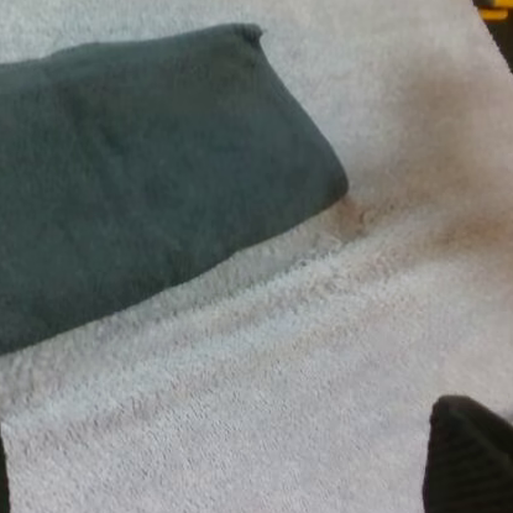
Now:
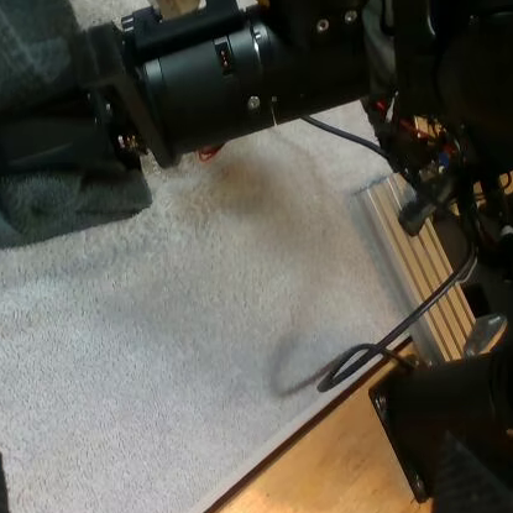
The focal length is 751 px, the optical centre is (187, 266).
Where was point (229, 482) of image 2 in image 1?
out of view
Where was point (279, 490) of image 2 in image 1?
out of view
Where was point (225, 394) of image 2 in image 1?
[411, 462]
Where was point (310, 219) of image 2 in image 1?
[500, 278]
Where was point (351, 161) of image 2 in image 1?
out of view
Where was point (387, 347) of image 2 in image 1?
out of view
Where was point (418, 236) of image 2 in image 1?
out of view
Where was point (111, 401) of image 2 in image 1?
[294, 462]
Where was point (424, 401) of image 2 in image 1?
out of view
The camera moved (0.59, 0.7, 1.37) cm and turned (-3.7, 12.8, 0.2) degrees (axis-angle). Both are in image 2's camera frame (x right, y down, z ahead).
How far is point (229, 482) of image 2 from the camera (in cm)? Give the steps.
In image 1: out of view, so can't triangulate
Estimated depth ≈ 43.4 cm
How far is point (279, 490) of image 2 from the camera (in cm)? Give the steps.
In image 1: out of view, so can't triangulate
Estimated depth ≈ 45.9 cm
